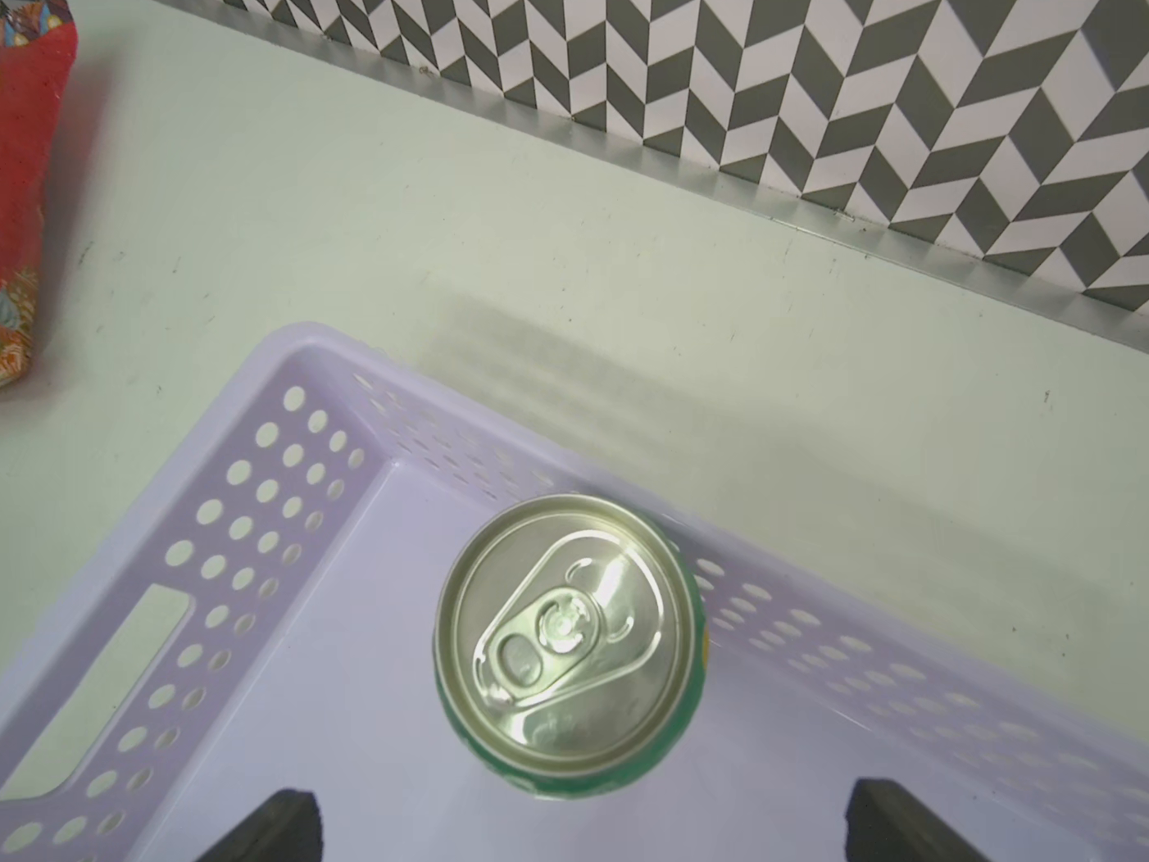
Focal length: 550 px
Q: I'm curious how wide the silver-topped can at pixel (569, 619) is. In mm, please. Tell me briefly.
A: The width of the silver-topped can at pixel (569, 619) is 56 millimeters.
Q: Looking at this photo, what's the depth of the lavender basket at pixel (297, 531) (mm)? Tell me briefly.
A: The distance between the lens and the lavender basket at pixel (297, 531) is 226 millimeters.
